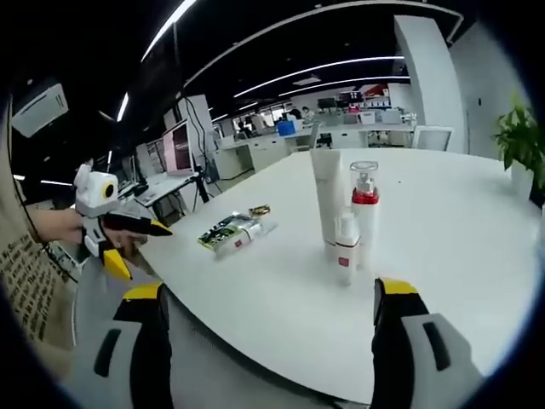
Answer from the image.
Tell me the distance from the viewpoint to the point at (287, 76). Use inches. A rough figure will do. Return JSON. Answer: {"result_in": 161}
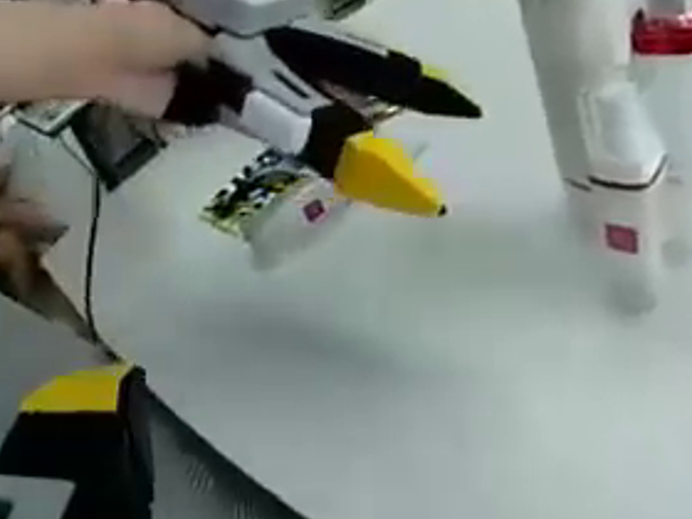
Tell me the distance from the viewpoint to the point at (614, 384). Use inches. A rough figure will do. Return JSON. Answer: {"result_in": 8}
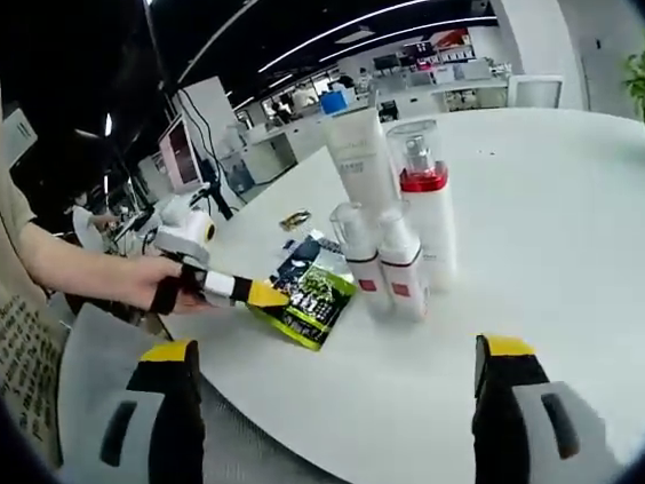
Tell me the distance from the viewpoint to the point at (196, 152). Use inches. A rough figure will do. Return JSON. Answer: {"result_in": 25}
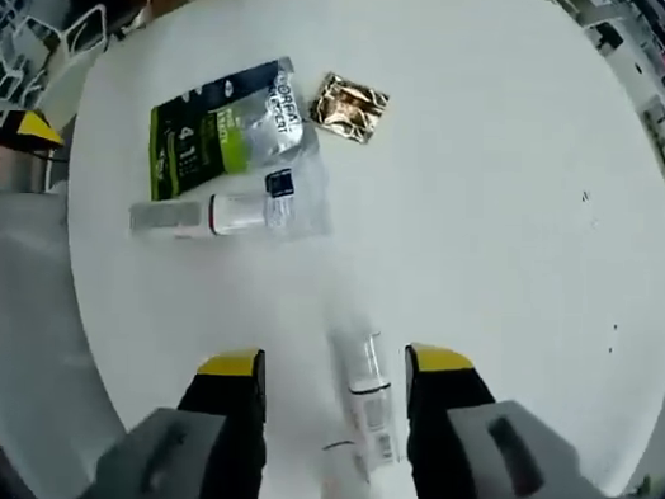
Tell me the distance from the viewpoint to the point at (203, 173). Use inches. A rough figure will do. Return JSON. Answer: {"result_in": 8}
